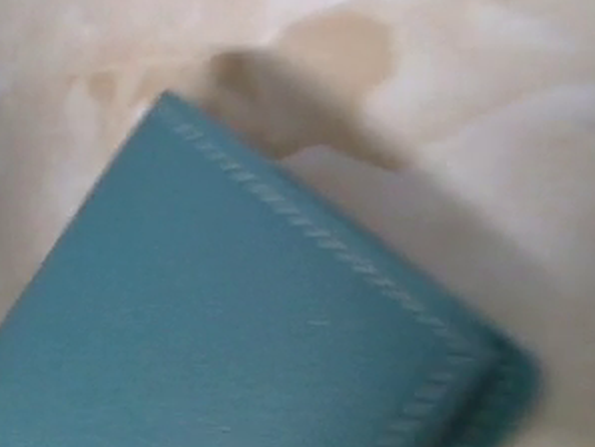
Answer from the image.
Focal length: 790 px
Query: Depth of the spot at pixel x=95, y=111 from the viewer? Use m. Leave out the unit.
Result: 0.171
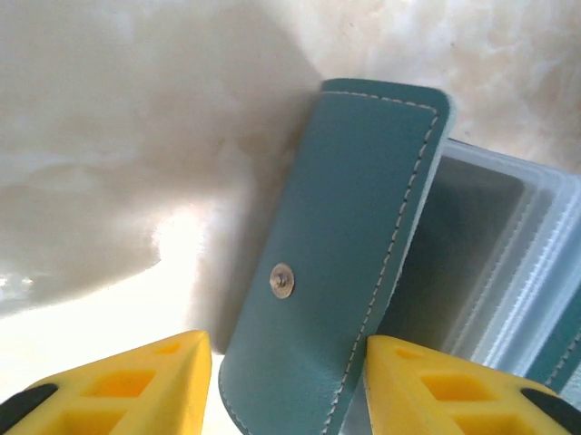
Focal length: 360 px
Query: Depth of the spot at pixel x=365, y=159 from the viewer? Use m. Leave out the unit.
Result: 0.087
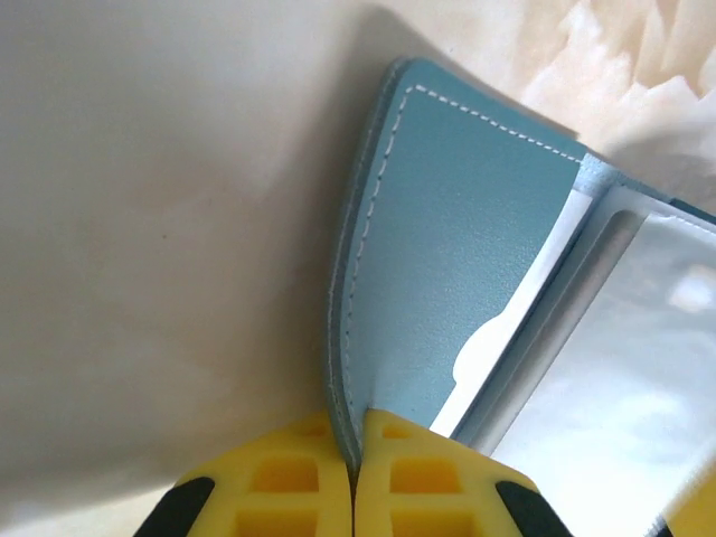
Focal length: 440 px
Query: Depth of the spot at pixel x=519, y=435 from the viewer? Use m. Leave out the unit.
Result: 0.131
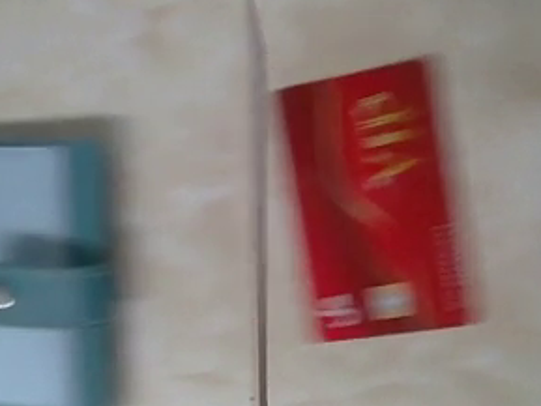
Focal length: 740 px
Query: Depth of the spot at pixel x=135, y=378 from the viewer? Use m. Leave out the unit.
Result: 0.267
